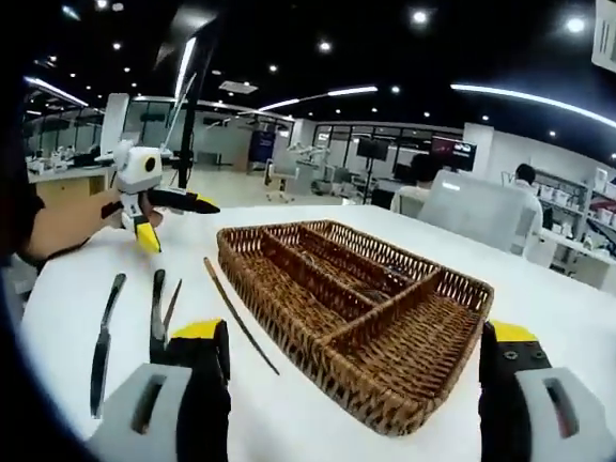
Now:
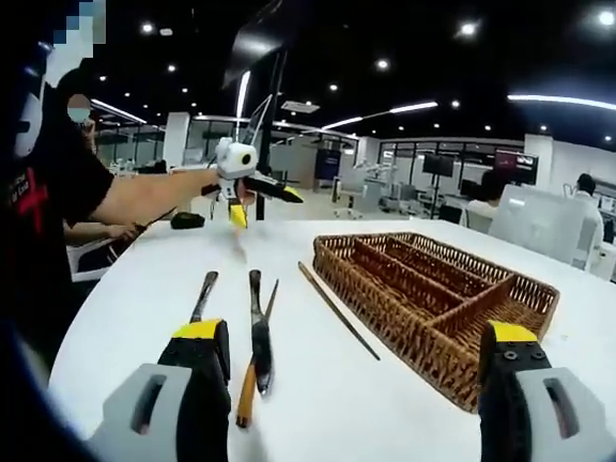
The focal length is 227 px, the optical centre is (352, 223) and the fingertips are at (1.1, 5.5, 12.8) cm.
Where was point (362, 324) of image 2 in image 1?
[261, 331]
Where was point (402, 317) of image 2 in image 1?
[294, 330]
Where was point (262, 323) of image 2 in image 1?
[160, 333]
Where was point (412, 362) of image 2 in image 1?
[314, 377]
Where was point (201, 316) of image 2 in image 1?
[109, 325]
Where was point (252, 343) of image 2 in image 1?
[150, 357]
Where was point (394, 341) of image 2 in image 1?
[293, 353]
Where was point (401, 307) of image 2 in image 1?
[294, 318]
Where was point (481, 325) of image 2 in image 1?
[403, 329]
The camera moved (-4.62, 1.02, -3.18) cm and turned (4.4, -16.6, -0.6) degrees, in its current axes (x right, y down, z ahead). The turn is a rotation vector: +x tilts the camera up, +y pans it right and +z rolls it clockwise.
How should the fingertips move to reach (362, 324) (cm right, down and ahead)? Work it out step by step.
In image 1: (261, 331)
Lens distortion: too large to triangulate
Depth by eye ≈ 24.7 cm
Right of the camera ≈ 1.1 cm
Down from the camera ≈ 11.9 cm
Offset = (right, down, depth) − fingertips = (1.1, 11.9, 24.7) − (1.1, 5.5, 12.8) = (0.0, 6.4, 11.9) cm
Between the fingers? no
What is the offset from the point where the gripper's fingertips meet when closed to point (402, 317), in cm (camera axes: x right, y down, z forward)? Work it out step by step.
In image 1: (294, 330)
Lens distortion: too large to triangulate
Depth by eye ≈ 19.5 cm
Right of the camera ≈ 4.7 cm
Down from the camera ≈ 8.8 cm
Offset = (right, down, depth) − fingertips = (4.7, 8.8, 19.5) − (1.1, 5.5, 12.8) = (3.6, 3.3, 6.7) cm
Between the fingers? no
